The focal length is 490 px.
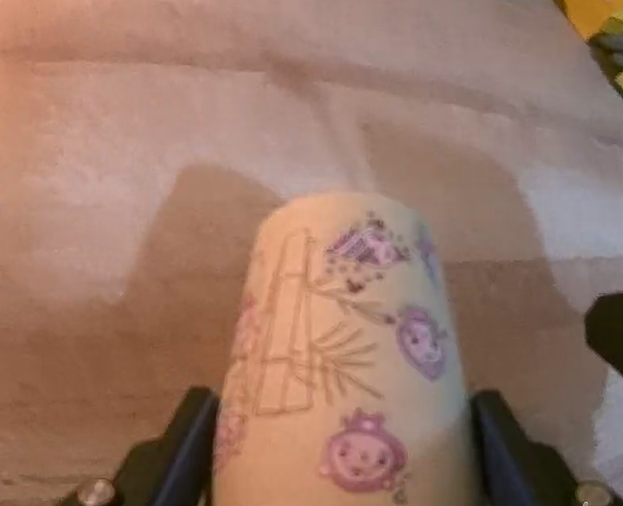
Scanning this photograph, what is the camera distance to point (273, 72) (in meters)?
0.214

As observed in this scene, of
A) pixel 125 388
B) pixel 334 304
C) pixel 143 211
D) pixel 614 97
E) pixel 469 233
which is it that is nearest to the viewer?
pixel 334 304

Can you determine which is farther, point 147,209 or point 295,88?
point 295,88

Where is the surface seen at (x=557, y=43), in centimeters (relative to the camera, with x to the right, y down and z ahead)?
(21.3, -18.8, 36.6)

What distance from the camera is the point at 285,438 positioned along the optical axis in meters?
0.084

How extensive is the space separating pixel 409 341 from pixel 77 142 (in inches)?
5.40

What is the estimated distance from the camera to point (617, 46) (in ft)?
1.211

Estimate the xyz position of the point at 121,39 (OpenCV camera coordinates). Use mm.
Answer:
(-84, -93, 189)

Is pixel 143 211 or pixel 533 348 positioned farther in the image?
pixel 533 348

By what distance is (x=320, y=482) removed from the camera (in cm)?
7.7

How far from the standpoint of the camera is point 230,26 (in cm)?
21.7

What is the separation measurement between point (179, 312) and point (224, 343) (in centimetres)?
1.8

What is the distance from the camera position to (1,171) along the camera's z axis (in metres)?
0.147

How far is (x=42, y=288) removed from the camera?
0.138 metres

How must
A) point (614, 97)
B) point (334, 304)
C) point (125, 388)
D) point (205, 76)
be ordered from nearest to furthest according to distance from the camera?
point (334, 304)
point (125, 388)
point (205, 76)
point (614, 97)

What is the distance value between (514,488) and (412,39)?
26.0cm

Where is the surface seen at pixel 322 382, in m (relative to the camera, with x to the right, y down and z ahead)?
(0.002, 0.024, 0.089)

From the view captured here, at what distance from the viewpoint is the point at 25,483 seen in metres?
0.113

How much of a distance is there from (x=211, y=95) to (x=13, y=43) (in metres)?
0.093

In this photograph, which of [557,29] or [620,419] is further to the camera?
[557,29]

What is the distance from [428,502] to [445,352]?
0.116 feet

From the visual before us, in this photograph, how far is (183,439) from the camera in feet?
0.291

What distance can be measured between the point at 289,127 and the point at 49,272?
0.370ft
